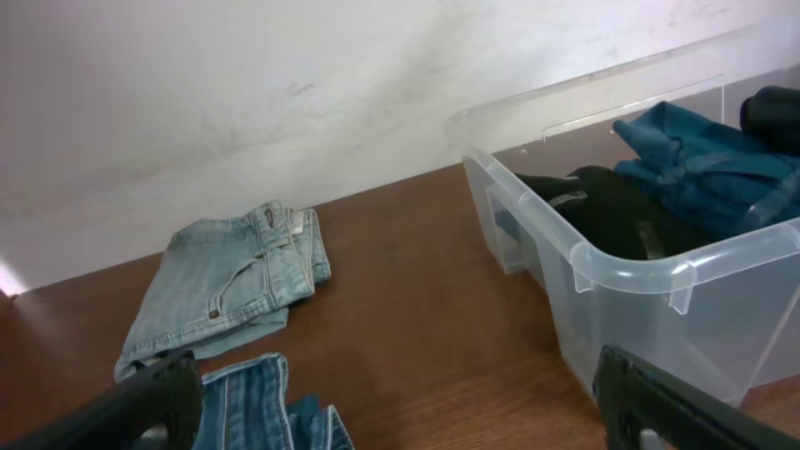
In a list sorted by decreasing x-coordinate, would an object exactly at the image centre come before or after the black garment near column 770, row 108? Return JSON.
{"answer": "after"}
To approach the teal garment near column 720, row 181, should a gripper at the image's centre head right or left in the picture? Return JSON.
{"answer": "right"}
